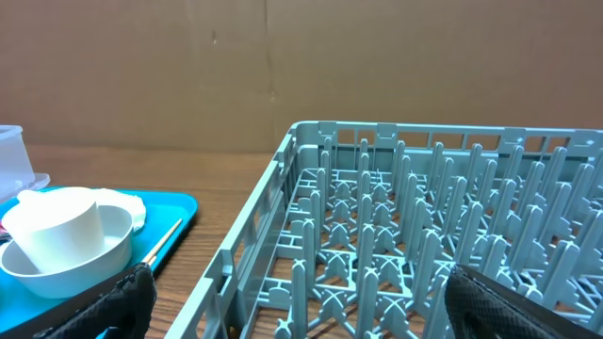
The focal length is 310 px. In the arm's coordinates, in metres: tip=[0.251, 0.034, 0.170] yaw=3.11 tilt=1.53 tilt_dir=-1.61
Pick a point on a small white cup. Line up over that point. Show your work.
Small white cup: at (51, 222)
Where the gripper would land: below the picture
Error right in the picture ≈ -0.232 m
Error up in the picture ≈ 0.158 m
Picture right, in the arm's axes = (cos(yaw), sin(yaw)) = (cos(3.11), sin(3.11)) = (-1.000, 0.032)
Picture up, in the arm's axes = (-sin(yaw), cos(yaw)) = (-0.032, -1.000)
Move = error right * picture right + error up * picture up = -0.232 * (-1.000, 0.032) + 0.158 * (-0.032, -1.000) = (0.227, -0.165) m
Goal = tip + move = (0.251, 0.034) + (0.227, -0.165) = (0.478, -0.131) m
Length of the move = sqrt(0.227^2 + (-0.165)^2) = 0.281 m
Lined up already (within 0.02 m)? 0.281 >= 0.02, so no
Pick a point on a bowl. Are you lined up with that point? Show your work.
Bowl: at (61, 283)
Where the gripper would land: below the picture
Error right in the picture ≈ -0.227 m
Error up in the picture ≈ 0.137 m
Picture right, in the arm's axes = (cos(yaw), sin(yaw)) = (cos(3.11), sin(3.11)) = (-1.000, 0.032)
Picture up, in the arm's axes = (-sin(yaw), cos(yaw)) = (-0.032, -1.000)
Move = error right * picture right + error up * picture up = -0.227 * (-1.000, 0.032) + 0.137 * (-0.032, -1.000) = (0.223, -0.144) m
Goal = tip + move = (0.251, 0.034) + (0.223, -0.144) = (0.474, -0.110) m
Length of the move = sqrt(0.223^2 + (-0.144)^2) = 0.265 m
Lined up (within 0.02 m)? 0.265 >= 0.02, so no
